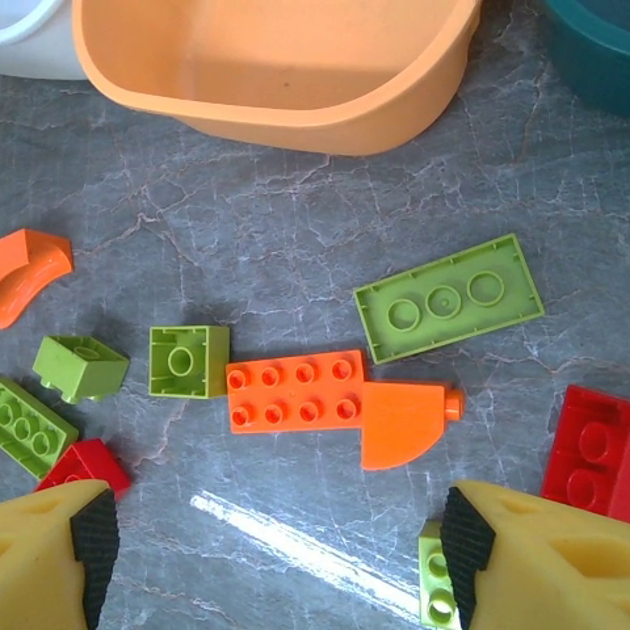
The left/right displacement of the red lego at [620, 452] relative to the tool tip is 10 cm to the right.
Seen from the wrist camera, the lime green brick at [188, 355] is offset from the fingertips by 4 cm to the left.
The along-axis distance from the fingertips to the red lego at [620, 452] works out to 5 cm.
The approach depth from the fingertips to the lime green brick at [188, 355] is about 14 cm.
